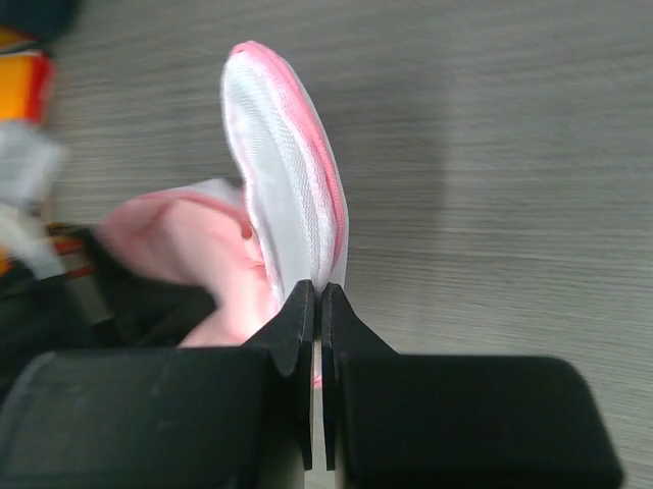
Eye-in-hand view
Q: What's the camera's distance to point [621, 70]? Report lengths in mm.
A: 204
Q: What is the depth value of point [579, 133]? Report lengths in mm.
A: 213
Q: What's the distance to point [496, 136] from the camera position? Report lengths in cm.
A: 23.1
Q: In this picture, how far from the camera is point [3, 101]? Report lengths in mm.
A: 405
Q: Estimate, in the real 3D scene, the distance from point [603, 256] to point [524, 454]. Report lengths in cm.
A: 22.4
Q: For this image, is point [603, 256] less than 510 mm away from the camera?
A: Yes
